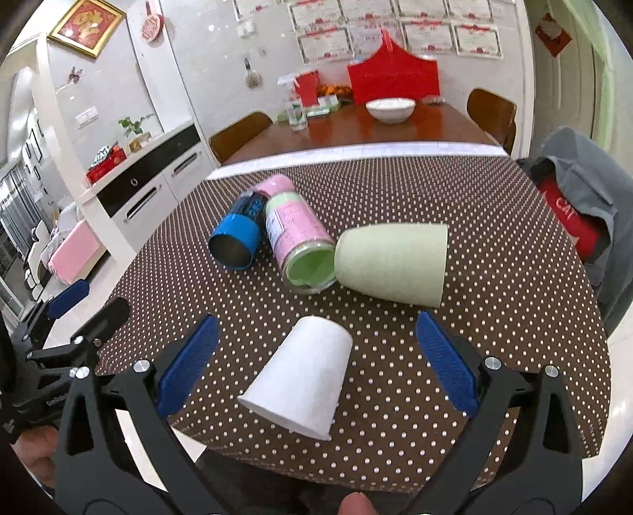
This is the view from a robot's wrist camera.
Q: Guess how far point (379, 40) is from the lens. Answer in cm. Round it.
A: 89cm
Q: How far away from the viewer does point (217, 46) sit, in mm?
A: 1015mm
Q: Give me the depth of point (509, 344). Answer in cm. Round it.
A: 17cm
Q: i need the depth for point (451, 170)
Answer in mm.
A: 408mm
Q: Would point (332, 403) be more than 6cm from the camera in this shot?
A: yes
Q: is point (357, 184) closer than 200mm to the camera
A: no
